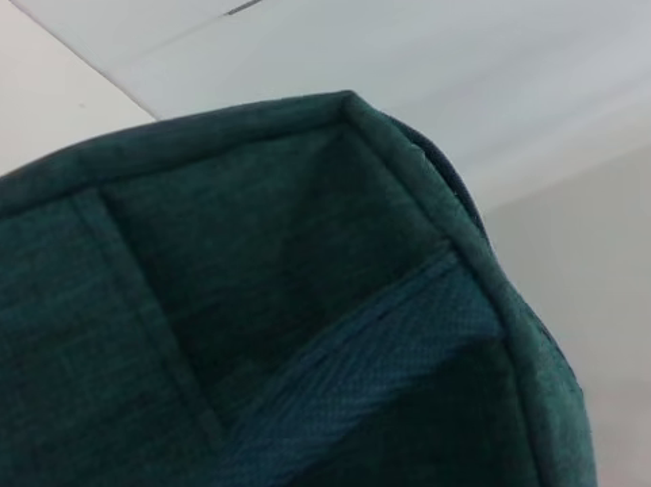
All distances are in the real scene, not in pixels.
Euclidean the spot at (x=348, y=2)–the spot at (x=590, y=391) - 1.1 metres.
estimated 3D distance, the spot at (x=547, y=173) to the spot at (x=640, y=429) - 0.5 metres.
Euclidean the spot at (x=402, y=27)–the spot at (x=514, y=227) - 0.9 metres.
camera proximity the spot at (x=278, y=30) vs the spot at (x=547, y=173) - The spot at (x=278, y=30).
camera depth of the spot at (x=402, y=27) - 0.7 metres.
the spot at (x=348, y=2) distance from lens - 0.6 metres.
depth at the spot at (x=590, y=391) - 1.5 metres.
